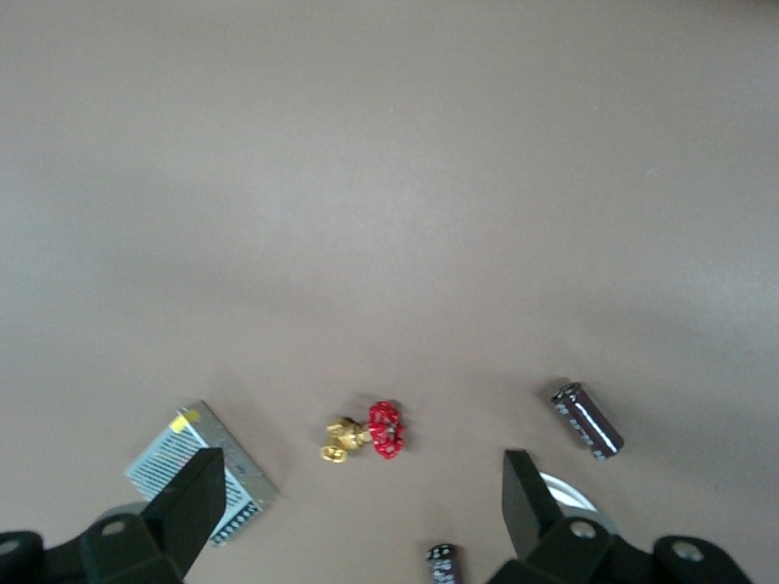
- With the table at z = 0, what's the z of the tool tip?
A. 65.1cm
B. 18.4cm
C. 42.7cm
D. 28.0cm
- D.
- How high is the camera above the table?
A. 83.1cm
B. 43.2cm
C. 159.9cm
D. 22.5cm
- B.
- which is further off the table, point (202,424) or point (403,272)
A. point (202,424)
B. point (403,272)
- A.
